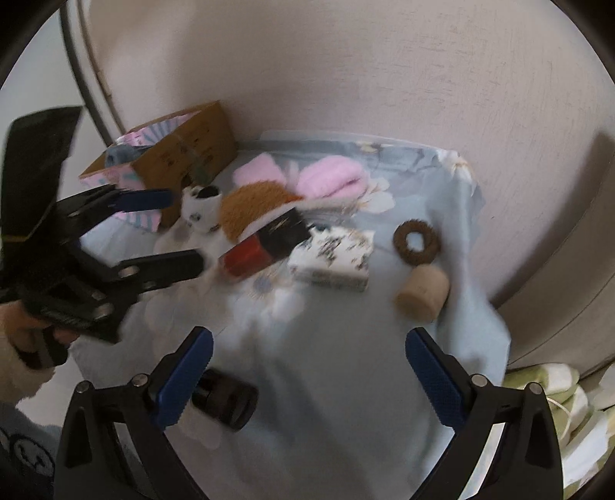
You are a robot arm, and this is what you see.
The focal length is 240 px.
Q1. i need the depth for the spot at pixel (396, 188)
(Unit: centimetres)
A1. 23.3cm

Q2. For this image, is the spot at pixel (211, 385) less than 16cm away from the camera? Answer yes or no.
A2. Yes

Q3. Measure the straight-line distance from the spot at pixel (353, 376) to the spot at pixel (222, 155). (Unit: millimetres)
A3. 318mm

